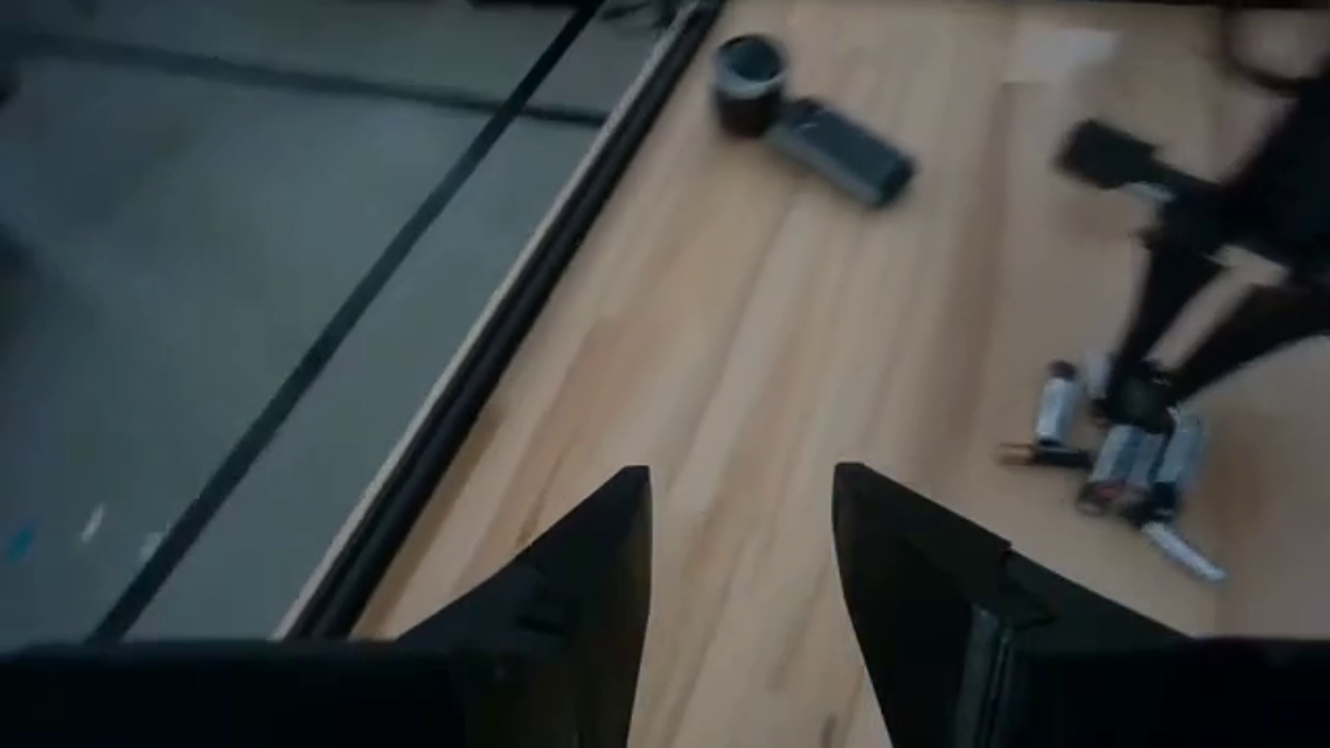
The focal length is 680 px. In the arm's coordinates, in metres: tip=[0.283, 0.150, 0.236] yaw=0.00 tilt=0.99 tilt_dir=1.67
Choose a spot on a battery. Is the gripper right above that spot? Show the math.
Battery: pixel (1060, 393)
Where the gripper would land: (770, 735)
Offset right in the picture ≈ 0.165 m
Offset up in the picture ≈ 0.155 m
Picture right, in the arm's axes = (cos(yaw), sin(yaw)) = (cos(0.00), sin(0.00)) = (1.000, 0.000)
Picture up, in the arm's axes = (-sin(yaw), cos(yaw)) = (0.000, 1.000)
Move = offset right × picture right + offset up × picture up = 0.165 × (1.000, 0.000) + 0.155 × (0.000, 1.000) = (0.165, 0.155) m
Goal = tip + move = (0.283, 0.150) + (0.165, 0.155) = (0.448, 0.305) m
Distance to move = √(0.165² + 0.155²) = 0.226 m
Lined up (within 0.02 m)? 0.226 ≥ 0.02, so no
